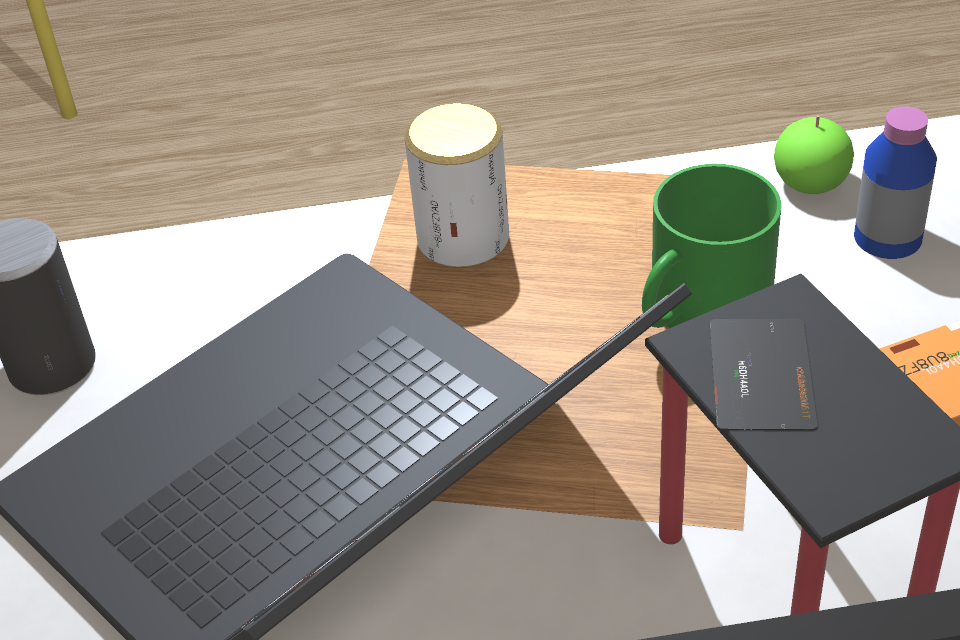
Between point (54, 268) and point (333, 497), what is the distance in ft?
0.840

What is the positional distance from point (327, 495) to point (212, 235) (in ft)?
1.034

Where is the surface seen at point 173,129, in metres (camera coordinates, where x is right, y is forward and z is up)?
(-0.545, 2.699, 0.339)

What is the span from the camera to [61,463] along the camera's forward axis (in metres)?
1.055

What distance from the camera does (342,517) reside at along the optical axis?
3.291 feet

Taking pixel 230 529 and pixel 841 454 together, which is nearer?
pixel 841 454

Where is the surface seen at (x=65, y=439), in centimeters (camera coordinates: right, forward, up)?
(-29.3, 107.2, -8.4)

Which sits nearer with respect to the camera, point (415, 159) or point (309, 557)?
point (309, 557)

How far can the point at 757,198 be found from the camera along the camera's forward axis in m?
1.115

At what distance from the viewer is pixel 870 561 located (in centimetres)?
96.6

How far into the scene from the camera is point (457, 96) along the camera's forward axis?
2.715 m

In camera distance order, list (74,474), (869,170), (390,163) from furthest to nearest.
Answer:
1. (390,163)
2. (869,170)
3. (74,474)

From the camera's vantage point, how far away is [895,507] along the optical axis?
30.83 inches

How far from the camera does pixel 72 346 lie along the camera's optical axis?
1.103 metres

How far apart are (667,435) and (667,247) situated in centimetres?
20.5

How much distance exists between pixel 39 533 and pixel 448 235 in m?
0.374

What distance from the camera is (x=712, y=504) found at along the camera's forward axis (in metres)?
1.007

